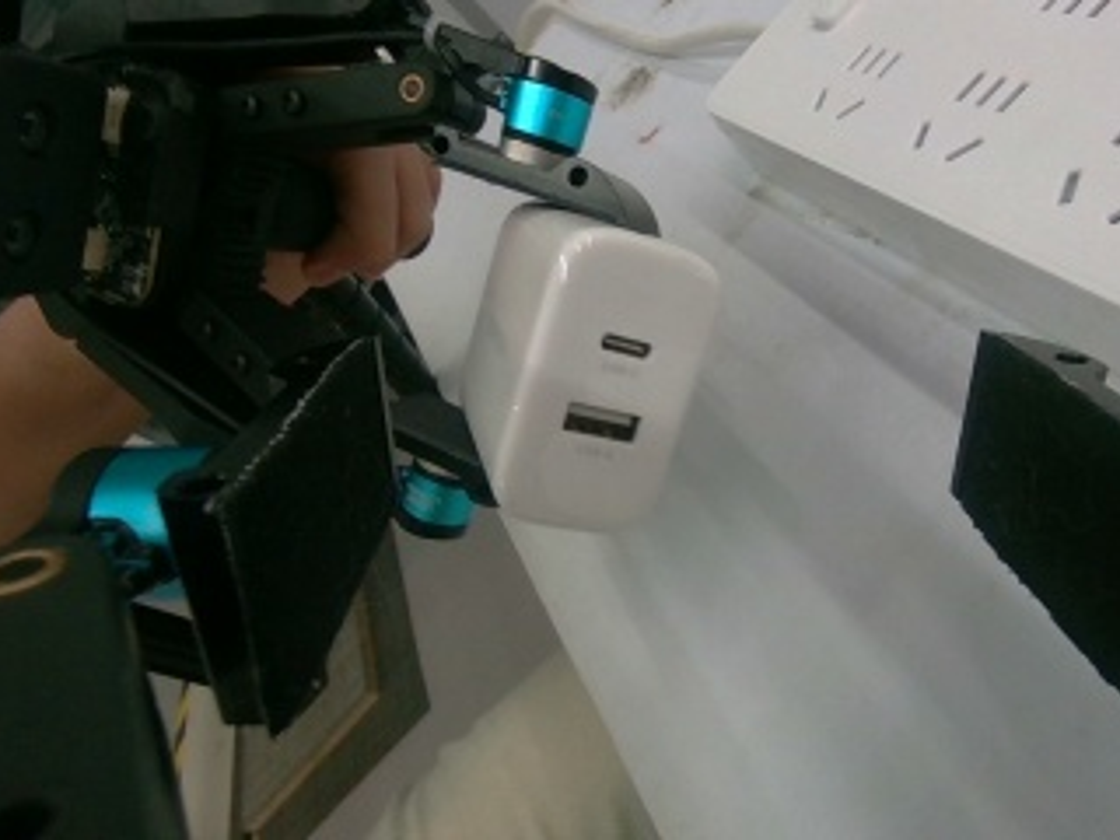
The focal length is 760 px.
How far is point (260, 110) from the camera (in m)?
0.146
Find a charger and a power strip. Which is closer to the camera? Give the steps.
Charger: at (593, 376), depth ≈ 11.5 cm
Power strip: at (1100, 159), depth ≈ 13.8 cm
Depths: 11.5 < 13.8
Closer to the camera: charger
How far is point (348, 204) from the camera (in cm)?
20.1
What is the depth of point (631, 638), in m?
0.198
